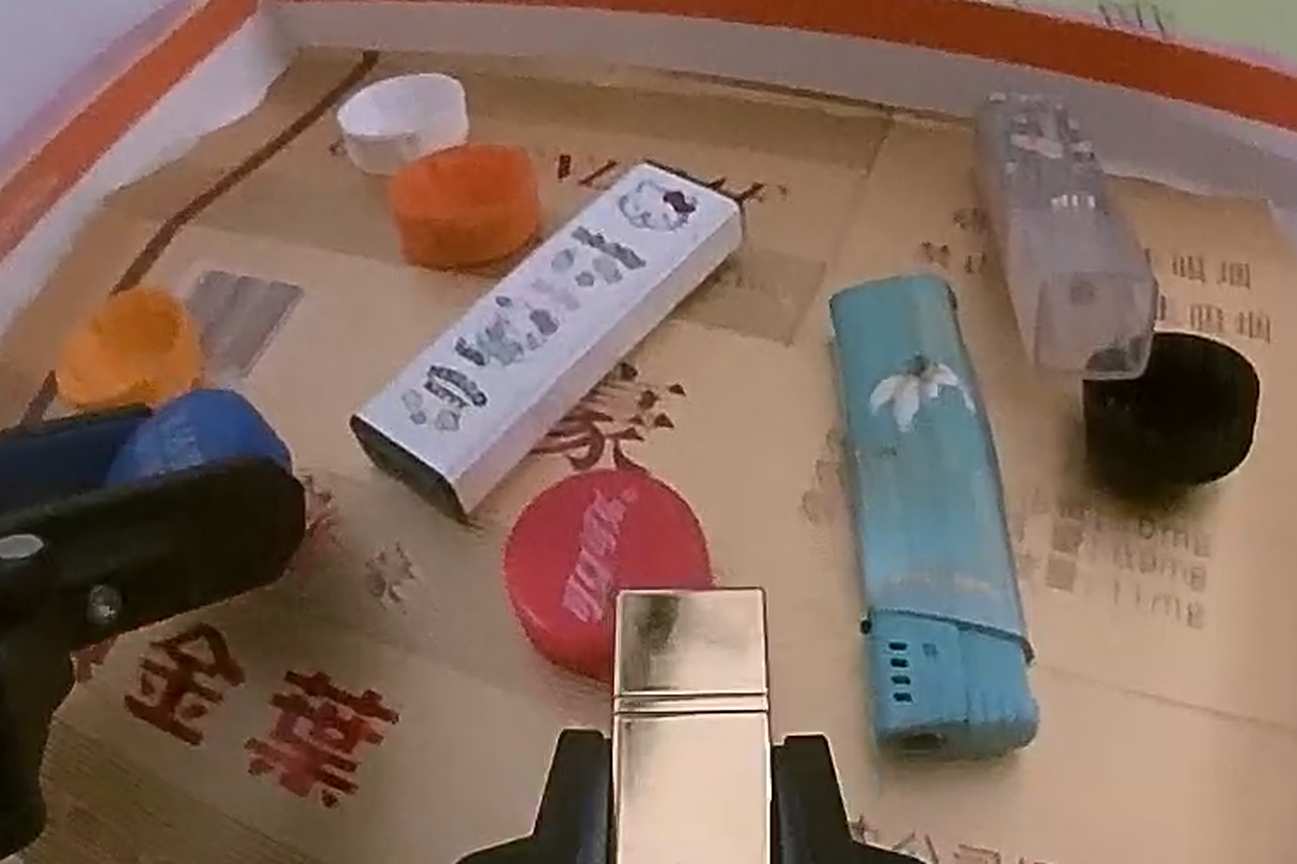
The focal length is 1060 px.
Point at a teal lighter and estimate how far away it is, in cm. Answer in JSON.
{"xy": [928, 498], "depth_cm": 15.2}
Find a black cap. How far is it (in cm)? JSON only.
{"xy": [1169, 406], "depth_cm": 15.7}
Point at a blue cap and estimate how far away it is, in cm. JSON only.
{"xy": [206, 423], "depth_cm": 14.9}
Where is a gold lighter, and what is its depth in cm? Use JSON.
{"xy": [692, 827], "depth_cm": 11.1}
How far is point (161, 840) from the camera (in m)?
0.142
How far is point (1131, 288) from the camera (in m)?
0.156
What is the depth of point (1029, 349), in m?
0.170
